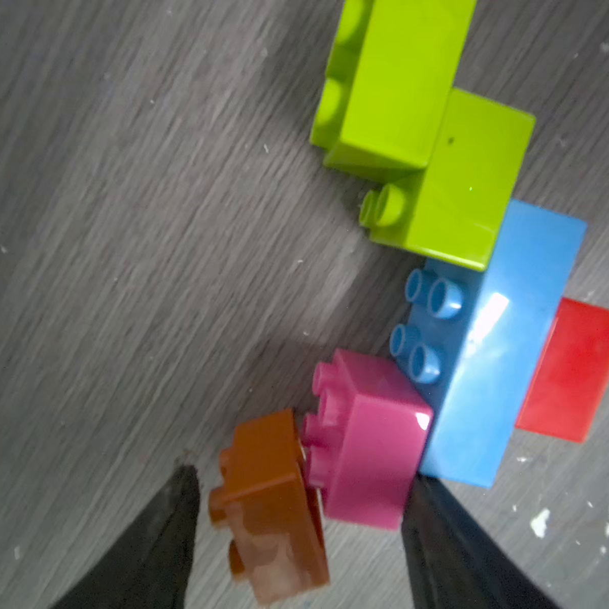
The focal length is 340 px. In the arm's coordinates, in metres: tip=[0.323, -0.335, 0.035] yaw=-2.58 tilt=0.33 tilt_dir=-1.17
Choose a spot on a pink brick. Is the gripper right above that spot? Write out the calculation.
Pink brick: pixel (366, 468)
Where the gripper would land: (293, 488)
Error right in the picture: about 0.016 m
Error up in the picture: about 0.017 m
Picture right, in the arm's axes = (cos(yaw), sin(yaw)) = (cos(-2.58), sin(-2.58)) = (-0.846, -0.533)
Picture up, in the arm's axes = (-sin(yaw), cos(yaw)) = (0.533, -0.846)
Move = error right * picture right + error up * picture up = 0.016 * (-0.846, -0.533) + 0.017 * (0.533, -0.846) = (-0.004, -0.023) m
Target = tip + move = (0.323, -0.335) + (-0.004, -0.023) = (0.319, -0.358) m
Length of the move = sqrt((-0.004)^2 + (-0.023)^2) = 0.023 m
Lined up (within 0.02 m)? 0.023 >= 0.02, so no
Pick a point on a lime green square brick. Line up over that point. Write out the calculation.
Lime green square brick: pixel (457, 216)
Where the gripper would land: (293, 488)
Error right in the picture: about 0.034 m
Error up in the picture: about 0.069 m
Picture right, in the arm's axes = (cos(yaw), sin(yaw)) = (cos(-2.58), sin(-2.58)) = (-0.846, -0.533)
Picture up, in the arm's axes = (-sin(yaw), cos(yaw)) = (0.533, -0.846)
Move = error right * picture right + error up * picture up = 0.034 * (-0.846, -0.533) + 0.069 * (0.533, -0.846) = (0.008, -0.076) m
Target = tip + move = (0.323, -0.335) + (0.008, -0.076) = (0.331, -0.411) m
Length of the move = sqrt(0.008^2 + (-0.076)^2) = 0.076 m
Lined up to begin with (within 0.02 m)? 0.076 >= 0.02, so no
